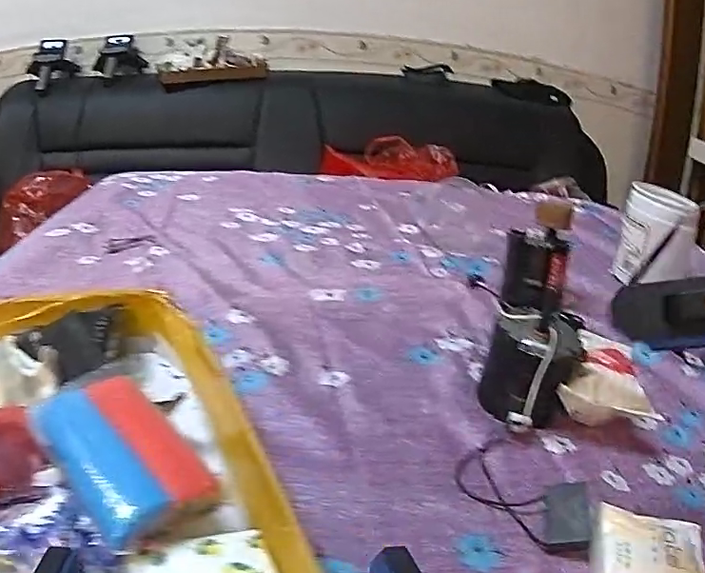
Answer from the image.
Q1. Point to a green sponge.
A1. not in this picture

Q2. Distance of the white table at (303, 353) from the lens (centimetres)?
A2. no white table visible

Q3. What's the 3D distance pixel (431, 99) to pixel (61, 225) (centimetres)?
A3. around 132.4 cm

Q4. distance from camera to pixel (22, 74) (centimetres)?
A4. around 165.8 cm

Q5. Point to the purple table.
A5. (325, 296)

